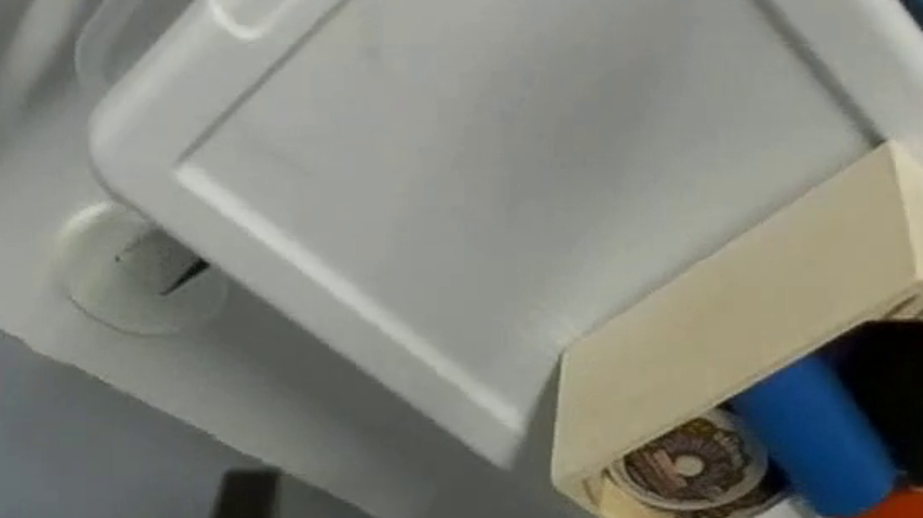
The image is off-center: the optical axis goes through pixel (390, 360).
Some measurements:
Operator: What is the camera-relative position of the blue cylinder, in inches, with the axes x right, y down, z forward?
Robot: (4.6, 0.6, 13.9)
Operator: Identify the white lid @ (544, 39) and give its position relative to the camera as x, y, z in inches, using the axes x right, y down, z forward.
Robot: (1.7, -3.5, 13.5)
